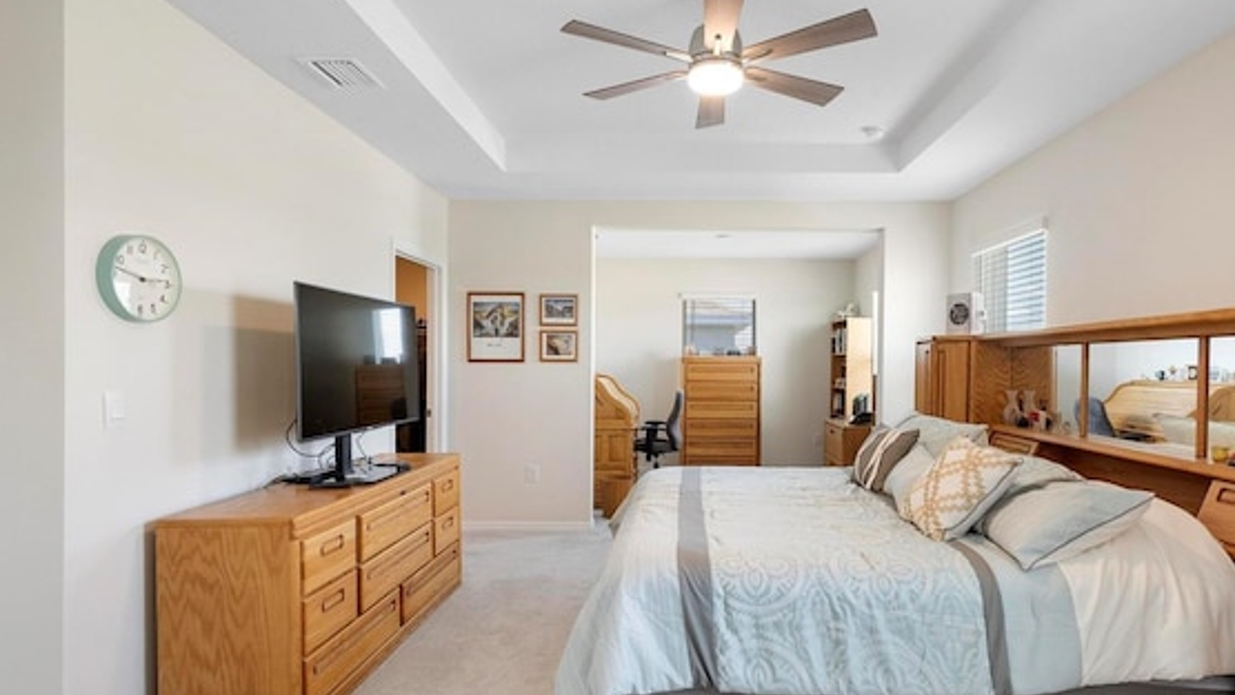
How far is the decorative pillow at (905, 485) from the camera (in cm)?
271.5
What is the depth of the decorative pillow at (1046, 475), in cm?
216.6
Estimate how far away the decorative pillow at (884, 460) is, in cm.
296.3
